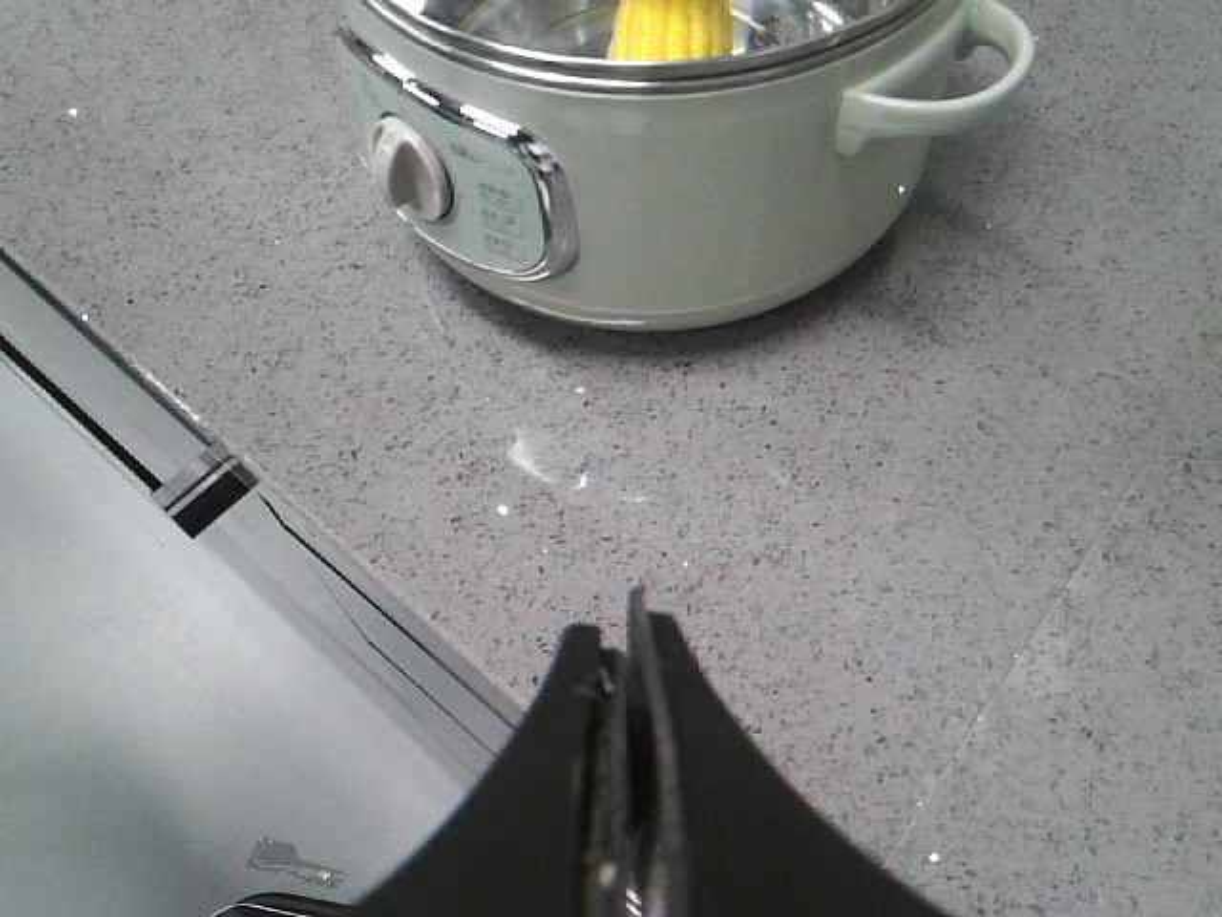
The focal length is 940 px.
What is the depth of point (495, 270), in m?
0.35
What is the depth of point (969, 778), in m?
0.30
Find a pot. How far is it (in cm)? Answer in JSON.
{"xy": [604, 191], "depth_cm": 31.5}
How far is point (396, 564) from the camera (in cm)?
35.1
